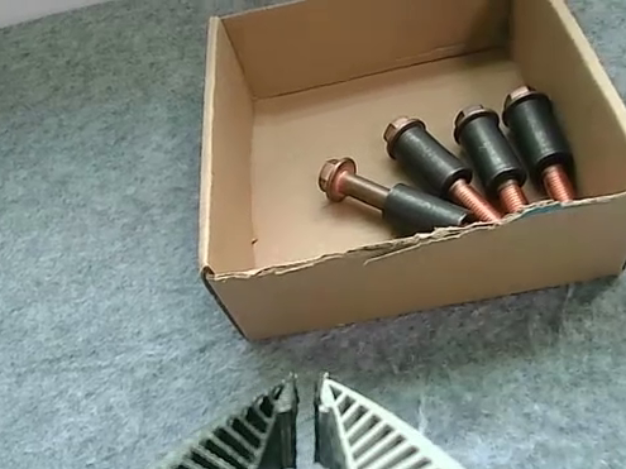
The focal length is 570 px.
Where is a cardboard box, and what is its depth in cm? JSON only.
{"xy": [309, 76], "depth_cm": 30.2}
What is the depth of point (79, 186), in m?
0.31
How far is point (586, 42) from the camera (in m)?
0.21
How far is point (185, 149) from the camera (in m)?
0.31
